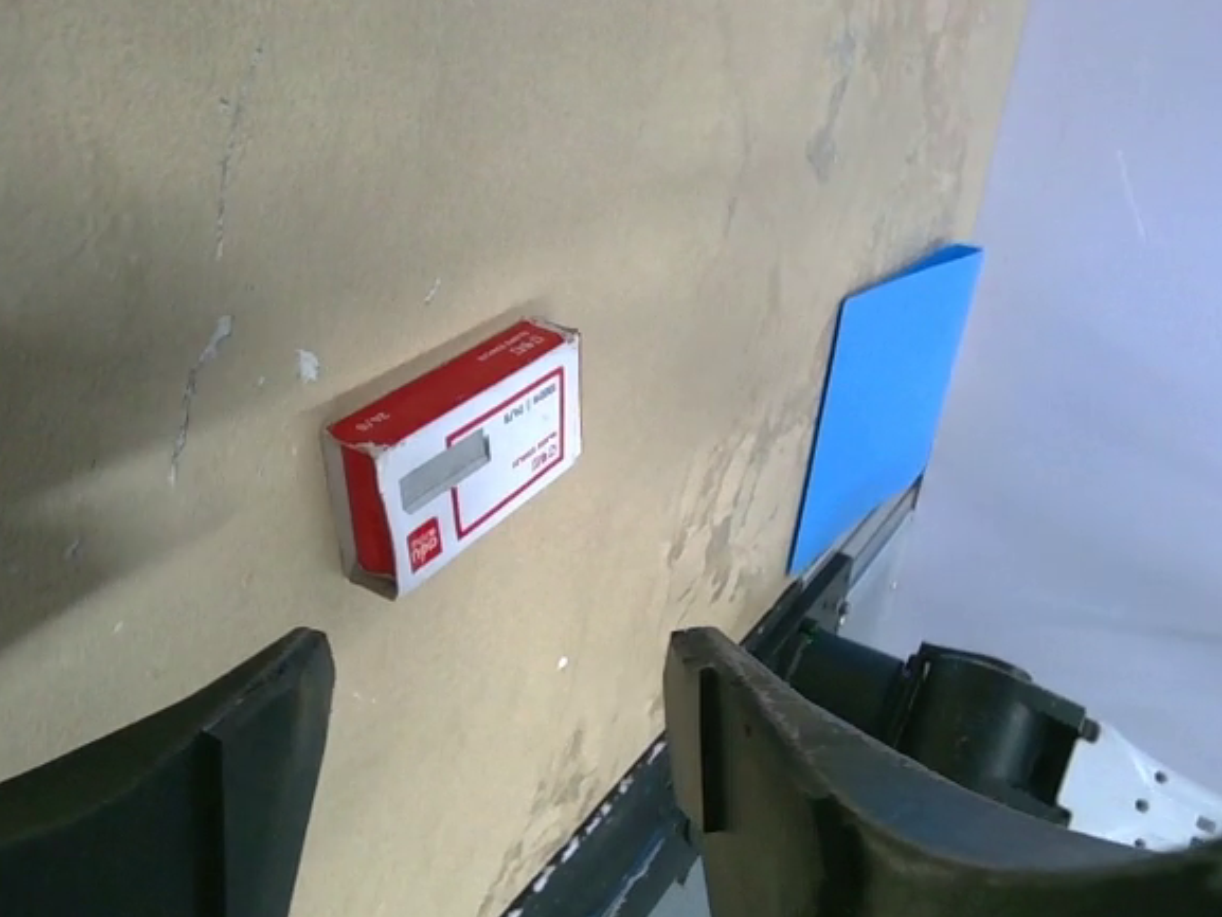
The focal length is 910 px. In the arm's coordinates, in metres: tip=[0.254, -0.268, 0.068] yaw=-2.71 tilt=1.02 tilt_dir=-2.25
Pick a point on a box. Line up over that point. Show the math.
Box: at (447, 452)
Going straight down, the gripper lands at: (263, 544)
Offset right in the picture: about 0.037 m
Offset up in the picture: about 0.011 m
Picture right, in the arm's axes = (cos(yaw), sin(yaw)) = (cos(-2.71), sin(-2.71)) = (-0.908, -0.418)
Picture up, in the arm's axes = (-sin(yaw), cos(yaw)) = (0.418, -0.908)
Move = offset right * picture right + offset up * picture up = 0.037 * (-0.908, -0.418) + 0.011 * (0.418, -0.908) = (-0.029, -0.025) m
Goal = tip + move = (0.254, -0.268) + (-0.029, -0.025) = (0.225, -0.293) m
Length of the move = sqrt((-0.029)^2 + (-0.025)^2) = 0.038 m
Lined up already (within 0.02 m)? 0.038 >= 0.02, so no
